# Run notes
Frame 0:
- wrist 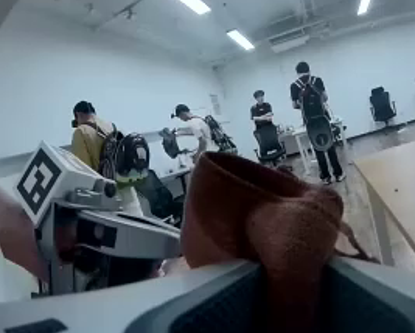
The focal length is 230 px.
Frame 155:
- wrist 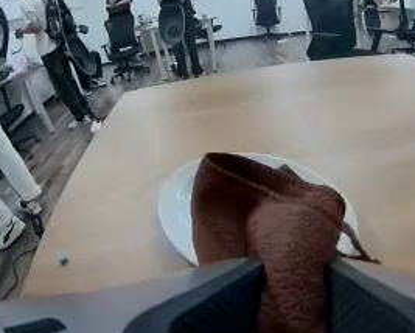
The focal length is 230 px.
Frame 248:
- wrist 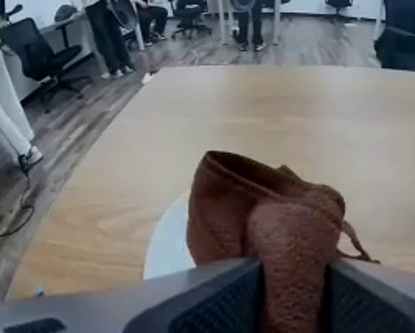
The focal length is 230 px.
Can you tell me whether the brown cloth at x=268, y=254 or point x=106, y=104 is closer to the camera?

The brown cloth at x=268, y=254 is closest.

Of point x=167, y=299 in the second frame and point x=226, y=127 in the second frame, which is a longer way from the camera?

Probably point x=226, y=127 in the second frame.

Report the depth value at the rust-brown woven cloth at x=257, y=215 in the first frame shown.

That's 0.11 m.

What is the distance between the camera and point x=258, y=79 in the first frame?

It's roughly 5.75 m from the lens.

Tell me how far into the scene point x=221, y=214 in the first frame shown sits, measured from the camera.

0.12 m from the camera.

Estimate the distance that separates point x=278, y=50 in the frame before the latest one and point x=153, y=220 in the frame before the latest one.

roughly 4.43 m

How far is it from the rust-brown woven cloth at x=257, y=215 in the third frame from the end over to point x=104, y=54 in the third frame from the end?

Close to 4.09 m.

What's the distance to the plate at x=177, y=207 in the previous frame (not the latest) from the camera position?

It's roughly 0.22 m from the lens.

